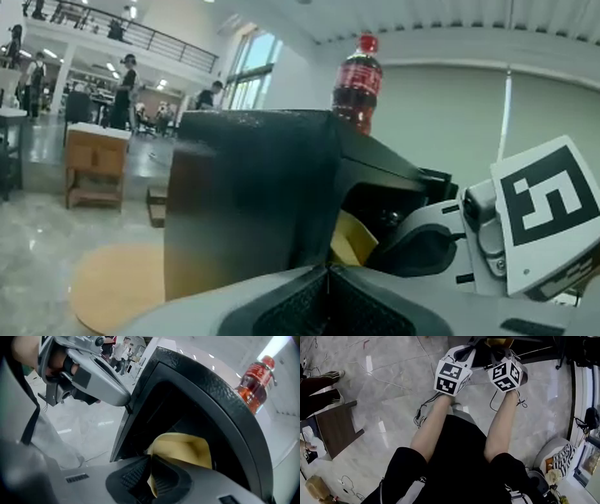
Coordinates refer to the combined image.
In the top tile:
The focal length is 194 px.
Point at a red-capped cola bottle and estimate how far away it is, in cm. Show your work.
Position in the image: (357, 88)
Edges: (337, 77), (380, 87)
Size in the image = √((380 − 337)² + (87 − 77)²) = 44 px
Actual size ≈ 5.5 cm
Distance = focal length × actual size ÷ size in the image = 194 × 5.5 ÷ 44 = 24.2 cm
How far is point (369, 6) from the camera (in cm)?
185.6
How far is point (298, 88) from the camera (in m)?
3.304
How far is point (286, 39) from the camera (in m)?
2.642
